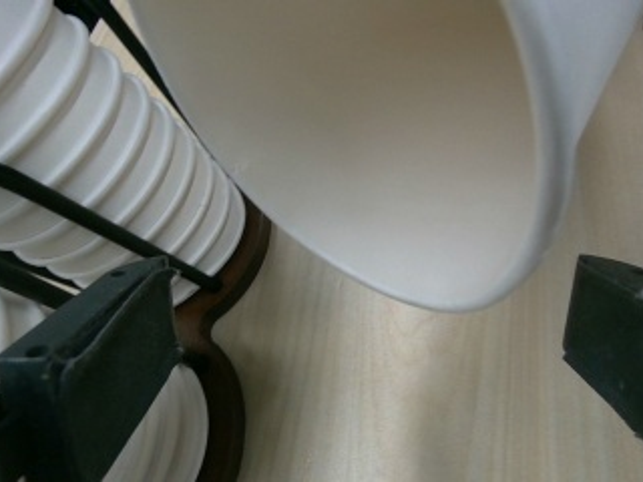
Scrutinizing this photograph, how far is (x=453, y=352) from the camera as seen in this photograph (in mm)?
168

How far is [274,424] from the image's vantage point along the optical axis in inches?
7.12

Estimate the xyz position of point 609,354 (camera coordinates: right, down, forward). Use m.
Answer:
(0.049, 0.019, 0.072)

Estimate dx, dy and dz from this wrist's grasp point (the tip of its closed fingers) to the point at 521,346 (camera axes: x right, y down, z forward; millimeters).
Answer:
(61, 32, 46)

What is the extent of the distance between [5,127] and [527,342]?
184 millimetres

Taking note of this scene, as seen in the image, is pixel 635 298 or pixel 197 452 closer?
pixel 635 298

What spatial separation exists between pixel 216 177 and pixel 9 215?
0.08 m

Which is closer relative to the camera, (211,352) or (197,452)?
(197,452)

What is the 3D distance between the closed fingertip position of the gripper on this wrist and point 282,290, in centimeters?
10.3

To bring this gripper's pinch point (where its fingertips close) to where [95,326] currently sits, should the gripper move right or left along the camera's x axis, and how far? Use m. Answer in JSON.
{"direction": "left", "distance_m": 0.049}

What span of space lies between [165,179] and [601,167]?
180mm

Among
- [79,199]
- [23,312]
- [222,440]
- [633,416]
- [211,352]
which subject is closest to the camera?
[633,416]

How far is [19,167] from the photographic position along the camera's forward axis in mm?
133

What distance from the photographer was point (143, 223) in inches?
6.72

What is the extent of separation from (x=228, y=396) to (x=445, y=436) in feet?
0.29

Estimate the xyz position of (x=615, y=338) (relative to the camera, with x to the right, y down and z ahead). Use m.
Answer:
(0.049, 0.016, 0.070)

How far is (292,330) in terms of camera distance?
0.20 metres

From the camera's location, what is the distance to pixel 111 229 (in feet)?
0.52

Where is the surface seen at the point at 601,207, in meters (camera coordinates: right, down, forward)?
(0.113, -0.013, 0.171)

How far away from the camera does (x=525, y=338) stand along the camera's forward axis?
160mm

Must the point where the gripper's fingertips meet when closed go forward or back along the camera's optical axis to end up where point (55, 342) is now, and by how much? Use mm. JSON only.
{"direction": "back", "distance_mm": 50}

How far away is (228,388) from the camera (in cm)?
18.5

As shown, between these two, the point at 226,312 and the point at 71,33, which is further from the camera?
the point at 226,312

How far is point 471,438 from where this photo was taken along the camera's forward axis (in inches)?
5.99

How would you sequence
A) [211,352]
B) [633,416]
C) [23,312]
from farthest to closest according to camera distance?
[211,352]
[23,312]
[633,416]

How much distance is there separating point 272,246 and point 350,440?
3.92 inches

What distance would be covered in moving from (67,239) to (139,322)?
99 mm
